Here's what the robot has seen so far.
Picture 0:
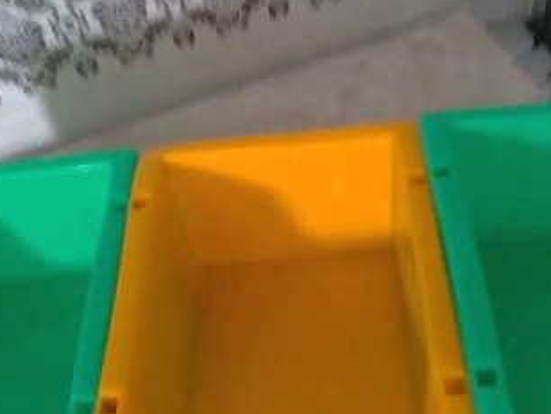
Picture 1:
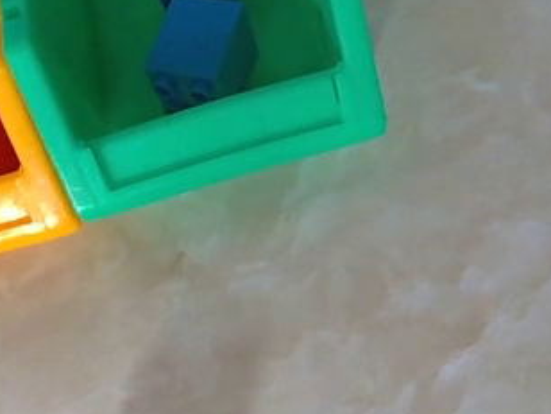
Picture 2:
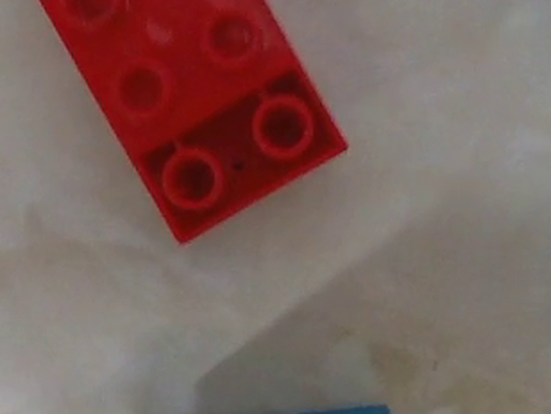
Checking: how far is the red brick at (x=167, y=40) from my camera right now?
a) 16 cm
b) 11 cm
b) 11 cm
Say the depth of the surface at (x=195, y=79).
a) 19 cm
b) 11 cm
b) 11 cm
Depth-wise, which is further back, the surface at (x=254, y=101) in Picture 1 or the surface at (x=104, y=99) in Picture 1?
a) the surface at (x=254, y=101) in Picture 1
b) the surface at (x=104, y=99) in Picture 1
b) the surface at (x=104, y=99) in Picture 1
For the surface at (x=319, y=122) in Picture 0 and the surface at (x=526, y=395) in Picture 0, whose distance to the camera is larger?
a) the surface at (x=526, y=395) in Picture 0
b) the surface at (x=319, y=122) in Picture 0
b) the surface at (x=319, y=122) in Picture 0
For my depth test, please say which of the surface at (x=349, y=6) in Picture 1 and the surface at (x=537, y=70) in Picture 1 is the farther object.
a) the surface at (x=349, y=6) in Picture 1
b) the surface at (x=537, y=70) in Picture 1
b) the surface at (x=537, y=70) in Picture 1
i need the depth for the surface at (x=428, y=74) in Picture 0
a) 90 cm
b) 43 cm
b) 43 cm
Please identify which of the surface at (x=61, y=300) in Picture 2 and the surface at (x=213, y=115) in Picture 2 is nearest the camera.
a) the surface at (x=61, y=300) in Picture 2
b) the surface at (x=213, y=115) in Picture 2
b) the surface at (x=213, y=115) in Picture 2
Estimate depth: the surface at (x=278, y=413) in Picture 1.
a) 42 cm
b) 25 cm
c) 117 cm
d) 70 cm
b) 25 cm
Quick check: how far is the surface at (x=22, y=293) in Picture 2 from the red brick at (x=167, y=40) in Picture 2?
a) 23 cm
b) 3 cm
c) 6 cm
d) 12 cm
c) 6 cm
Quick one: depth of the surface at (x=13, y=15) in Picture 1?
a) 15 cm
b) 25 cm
b) 25 cm
